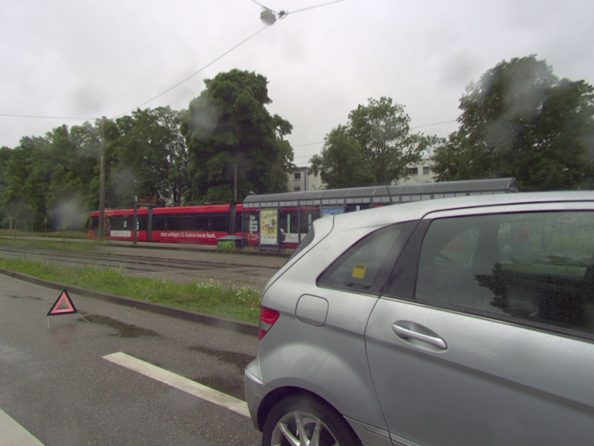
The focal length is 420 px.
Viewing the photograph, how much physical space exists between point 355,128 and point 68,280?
56.7 metres

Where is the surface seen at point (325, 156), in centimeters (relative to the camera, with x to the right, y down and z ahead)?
(345, -799, 5276)

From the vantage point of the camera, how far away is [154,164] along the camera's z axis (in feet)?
169

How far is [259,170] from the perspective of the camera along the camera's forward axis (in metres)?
47.1

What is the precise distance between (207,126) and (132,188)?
12.9 meters

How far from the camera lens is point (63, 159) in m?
69.7

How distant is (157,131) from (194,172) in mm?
12628

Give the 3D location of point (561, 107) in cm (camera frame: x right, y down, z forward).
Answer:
(2414, -1032, 4006)

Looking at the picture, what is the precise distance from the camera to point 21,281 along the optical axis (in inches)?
422

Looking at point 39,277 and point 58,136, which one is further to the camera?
point 58,136

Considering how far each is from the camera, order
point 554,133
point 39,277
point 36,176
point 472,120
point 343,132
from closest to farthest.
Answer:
point 39,277 < point 554,133 < point 472,120 < point 343,132 < point 36,176

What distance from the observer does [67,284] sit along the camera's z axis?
9.34 meters

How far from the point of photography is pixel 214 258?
21.4m

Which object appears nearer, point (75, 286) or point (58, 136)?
point (75, 286)

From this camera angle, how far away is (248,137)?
151 ft

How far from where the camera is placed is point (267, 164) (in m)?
48.3

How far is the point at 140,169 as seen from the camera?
51.1 meters

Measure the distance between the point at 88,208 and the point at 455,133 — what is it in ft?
172

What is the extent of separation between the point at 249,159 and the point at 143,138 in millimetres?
16629

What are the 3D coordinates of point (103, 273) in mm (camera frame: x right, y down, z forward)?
(-5146, 1288, 11036)

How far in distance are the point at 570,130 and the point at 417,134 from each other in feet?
99.1

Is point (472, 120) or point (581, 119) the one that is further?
point (472, 120)

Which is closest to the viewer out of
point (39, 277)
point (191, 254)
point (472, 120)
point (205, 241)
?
point (39, 277)
